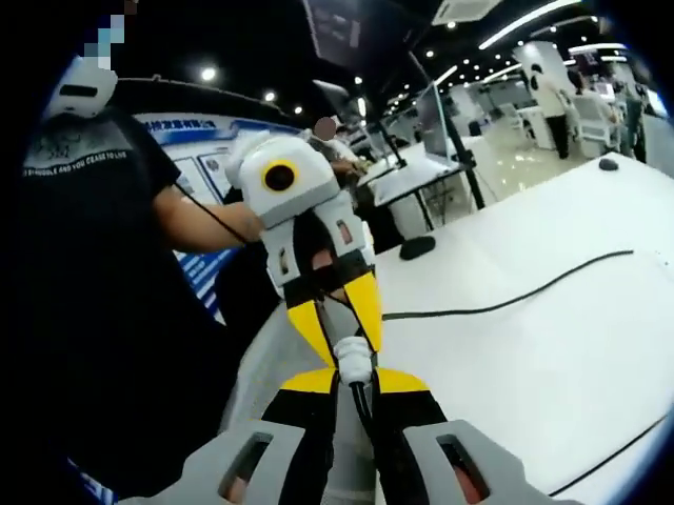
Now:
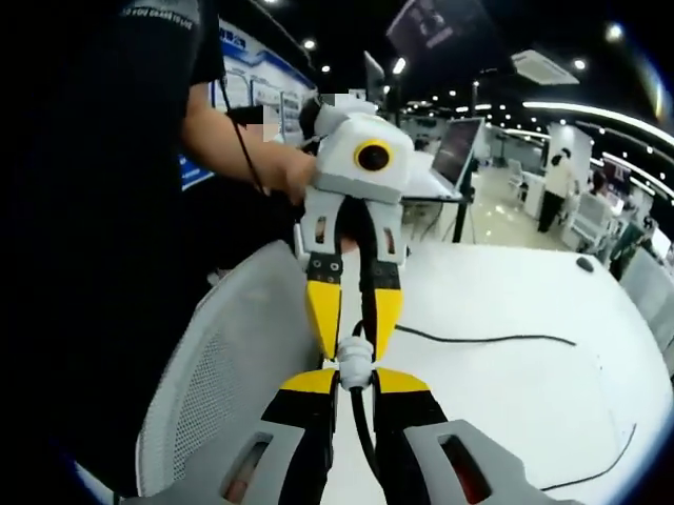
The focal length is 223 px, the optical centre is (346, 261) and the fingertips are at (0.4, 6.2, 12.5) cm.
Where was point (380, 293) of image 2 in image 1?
[350, 286]
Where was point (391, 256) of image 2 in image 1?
[350, 245]
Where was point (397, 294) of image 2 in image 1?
[369, 279]
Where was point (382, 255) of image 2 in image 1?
[341, 249]
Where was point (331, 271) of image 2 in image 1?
[302, 292]
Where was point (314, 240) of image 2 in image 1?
[281, 273]
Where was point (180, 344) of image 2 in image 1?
[233, 393]
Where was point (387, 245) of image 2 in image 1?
[343, 237]
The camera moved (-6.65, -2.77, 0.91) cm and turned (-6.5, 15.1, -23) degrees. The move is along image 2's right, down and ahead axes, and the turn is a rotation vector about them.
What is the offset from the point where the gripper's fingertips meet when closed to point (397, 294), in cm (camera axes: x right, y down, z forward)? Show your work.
Match in image 1: (369, 279)
Lens distortion: small
Corrected for the turn = (369, 279) rotated by (6.5, -15.1, 23) degrees = (307, 250)
Disparity in x = 307 - 397 = -90 px
Pixels from centre = 307 - 346 = -39 px
Depth = (focal length × move right - pixels from centre × move ahead) / disparity = (223 × (-6.65) - (-39) × 0.91) / (-90) = (-1482.95 - (-35.49)) / (-90) = -1447.46 / (-90) = 16.1 cm
Right of the camera = (x - centre x) × depth / focal length = (397 - 346) × 16.1 / 223 = 3.7 cm
Down from the camera = (y - centre y) × depth / focal length = (294 - 261) × 16.1 / 223 = 2.4 cm
From the fingertips = (right, down, depth) - fingertips = (3.7, 2.4, 16.1) - (0.4, 6.2, 12.5) = (3.3, -3.8, 3.6) cm
Between the fingers? no
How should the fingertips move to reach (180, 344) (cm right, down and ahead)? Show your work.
Match in image 1: (233, 393)
Lens distortion: large, but it has little effect on this depth
Corrected for the turn = (233, 393) rotated by (6.5, -15.1, 23) degrees = (107, 311)
Disparity in x = 107 - 180 = -73 px
Pixels from centre = 107 - 346 = -239 px
Depth = (focal length × move right - pixels from centre × move ahead) / disparity = (223 × (-6.65) - (-239) × 0.91) / (-73) = (-1482.95 - (-217.49)) / (-73) = -1265.46 / (-73) = 17.3 cm
Right of the camera ≈ -17.4 cm
Down from the camera ≈ 8.7 cm
From the fingertips = (right, down, depth) - fingertips = (-17.4, 8.7, 17.3) - (0.4, 6.2, 12.5) = (-17.8, 2.5, 4.8) cm
Between the fingers? no
